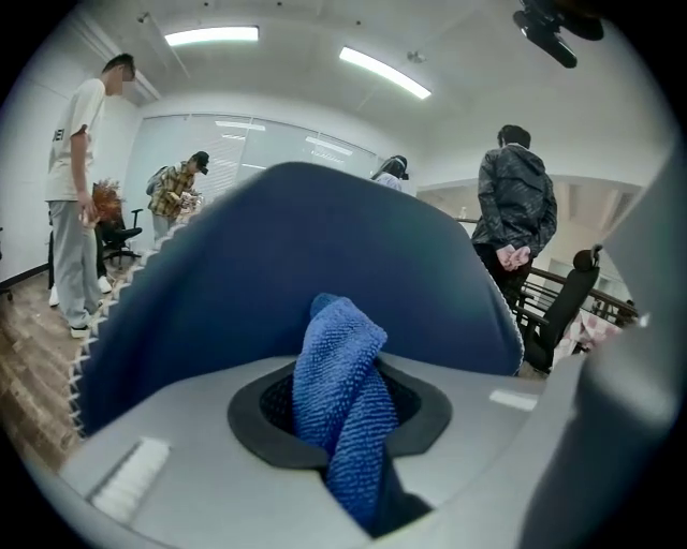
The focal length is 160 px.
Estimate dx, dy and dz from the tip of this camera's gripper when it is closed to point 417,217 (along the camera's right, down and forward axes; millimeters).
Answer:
(69, -107, 36)

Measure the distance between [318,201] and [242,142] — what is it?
9.383ft

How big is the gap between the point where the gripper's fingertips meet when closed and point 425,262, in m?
0.10

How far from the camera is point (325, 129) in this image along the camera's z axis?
2119 mm

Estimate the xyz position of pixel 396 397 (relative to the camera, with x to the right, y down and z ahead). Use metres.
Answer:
(0.029, 0.064, 0.067)

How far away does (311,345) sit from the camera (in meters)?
0.09

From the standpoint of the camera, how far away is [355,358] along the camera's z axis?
0.264 ft

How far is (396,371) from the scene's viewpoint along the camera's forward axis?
7.2cm

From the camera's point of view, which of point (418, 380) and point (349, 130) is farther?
point (349, 130)

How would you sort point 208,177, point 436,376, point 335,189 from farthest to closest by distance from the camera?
point 208,177, point 335,189, point 436,376

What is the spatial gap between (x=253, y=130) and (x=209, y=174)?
0.92m

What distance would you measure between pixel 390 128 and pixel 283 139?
195.4 centimetres

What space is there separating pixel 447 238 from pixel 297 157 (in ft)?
8.90

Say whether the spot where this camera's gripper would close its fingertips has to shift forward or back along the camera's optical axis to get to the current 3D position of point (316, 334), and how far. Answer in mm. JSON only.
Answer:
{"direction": "back", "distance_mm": 19}

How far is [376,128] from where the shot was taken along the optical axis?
2320mm

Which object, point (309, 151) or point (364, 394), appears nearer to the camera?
point (364, 394)

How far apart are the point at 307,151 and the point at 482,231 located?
254.0 cm

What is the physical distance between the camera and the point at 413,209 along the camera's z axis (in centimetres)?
14.7

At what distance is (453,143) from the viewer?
208.2 centimetres

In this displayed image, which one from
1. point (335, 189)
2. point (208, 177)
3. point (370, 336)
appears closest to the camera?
point (370, 336)

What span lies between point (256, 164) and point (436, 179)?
3.05m

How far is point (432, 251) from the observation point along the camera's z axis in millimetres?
144

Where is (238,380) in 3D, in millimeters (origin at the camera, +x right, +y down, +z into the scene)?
(-48, 52, 61)

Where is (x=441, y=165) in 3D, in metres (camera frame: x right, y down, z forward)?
(1.878, -1.930, 2.366)

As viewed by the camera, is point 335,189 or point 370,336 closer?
point 370,336

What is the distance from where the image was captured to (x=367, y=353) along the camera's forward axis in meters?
0.08

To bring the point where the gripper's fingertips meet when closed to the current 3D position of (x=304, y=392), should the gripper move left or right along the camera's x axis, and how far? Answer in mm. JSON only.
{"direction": "left", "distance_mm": 26}
